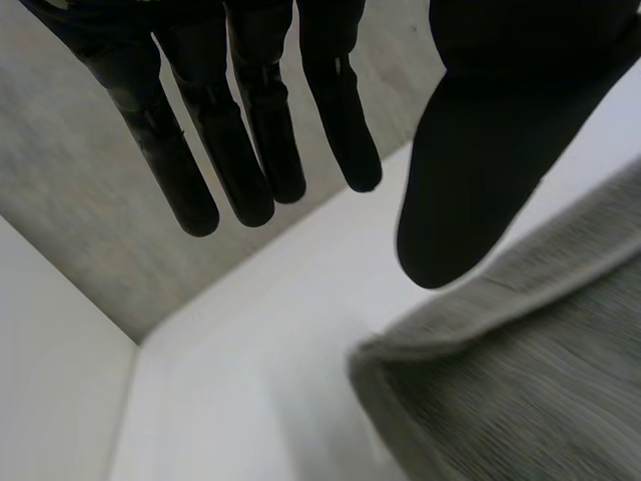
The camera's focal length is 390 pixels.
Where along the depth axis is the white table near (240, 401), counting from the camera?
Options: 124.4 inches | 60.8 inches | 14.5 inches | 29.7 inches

14.5 inches

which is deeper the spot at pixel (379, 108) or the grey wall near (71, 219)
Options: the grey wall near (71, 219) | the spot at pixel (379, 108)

the spot at pixel (379, 108)

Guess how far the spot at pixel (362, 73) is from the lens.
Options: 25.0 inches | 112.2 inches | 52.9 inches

25.0 inches

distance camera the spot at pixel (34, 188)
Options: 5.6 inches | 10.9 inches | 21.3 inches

21.3 inches

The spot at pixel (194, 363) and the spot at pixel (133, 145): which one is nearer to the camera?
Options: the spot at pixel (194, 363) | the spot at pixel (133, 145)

the spot at pixel (194, 363)

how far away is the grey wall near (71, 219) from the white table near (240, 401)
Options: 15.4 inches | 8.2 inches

15.4 inches

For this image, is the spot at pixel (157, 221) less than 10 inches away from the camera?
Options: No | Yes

No

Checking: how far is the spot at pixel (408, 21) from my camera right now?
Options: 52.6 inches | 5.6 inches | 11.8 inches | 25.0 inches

25.0 inches

